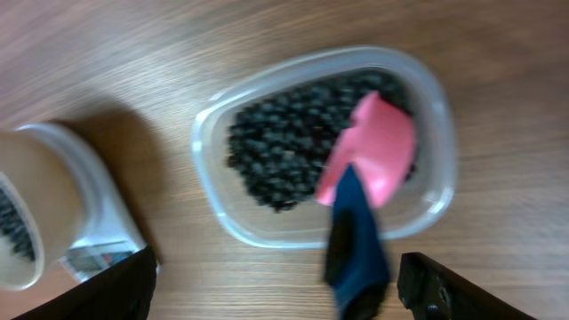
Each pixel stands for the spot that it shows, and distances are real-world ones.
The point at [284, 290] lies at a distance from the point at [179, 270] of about 14.0 cm.
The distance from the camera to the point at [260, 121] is 21.5 cm.
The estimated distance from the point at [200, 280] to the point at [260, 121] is 24.5 cm.
